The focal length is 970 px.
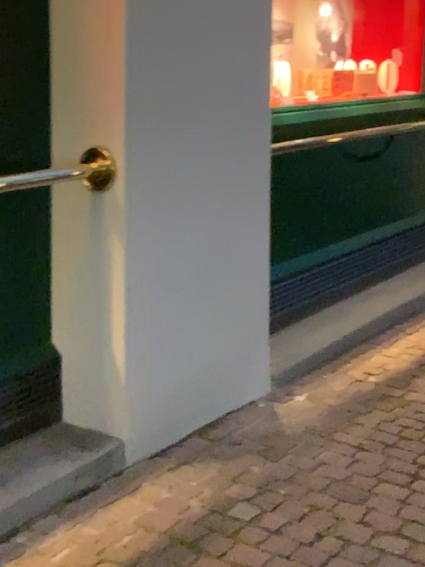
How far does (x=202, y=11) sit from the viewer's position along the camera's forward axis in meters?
3.35

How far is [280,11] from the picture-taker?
4.60 metres

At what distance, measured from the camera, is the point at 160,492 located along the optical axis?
3.10 meters

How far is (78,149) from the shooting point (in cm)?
315

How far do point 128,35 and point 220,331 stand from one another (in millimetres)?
1242

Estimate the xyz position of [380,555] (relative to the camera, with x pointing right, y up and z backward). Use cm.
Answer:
(45, -74, -281)

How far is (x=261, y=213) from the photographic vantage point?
3.76 metres

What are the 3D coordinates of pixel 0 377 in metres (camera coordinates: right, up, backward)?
(-0.68, -0.30, -3.14)

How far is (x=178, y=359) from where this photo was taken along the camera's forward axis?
353cm

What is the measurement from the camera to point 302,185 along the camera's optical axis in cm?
486

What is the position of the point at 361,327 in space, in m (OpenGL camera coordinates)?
(0.73, -0.21, -4.91)

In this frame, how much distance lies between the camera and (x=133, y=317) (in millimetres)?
3247

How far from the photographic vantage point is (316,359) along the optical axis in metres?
4.45
